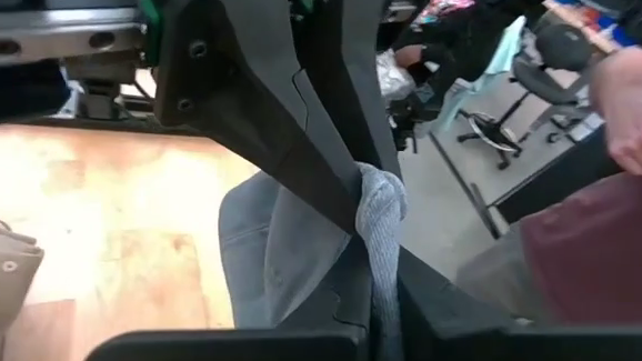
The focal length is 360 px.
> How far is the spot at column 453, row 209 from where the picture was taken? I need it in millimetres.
It's roughly 2241 millimetres from the lens.
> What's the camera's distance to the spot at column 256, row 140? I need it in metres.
Around 0.121 metres.
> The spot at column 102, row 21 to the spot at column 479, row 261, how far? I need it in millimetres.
Around 997 millimetres, point to point.
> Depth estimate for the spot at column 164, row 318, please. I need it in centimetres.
Looks like 44.4 centimetres.
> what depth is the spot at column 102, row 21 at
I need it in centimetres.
I'd say 9.6 centimetres.
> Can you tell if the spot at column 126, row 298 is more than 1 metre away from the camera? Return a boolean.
false
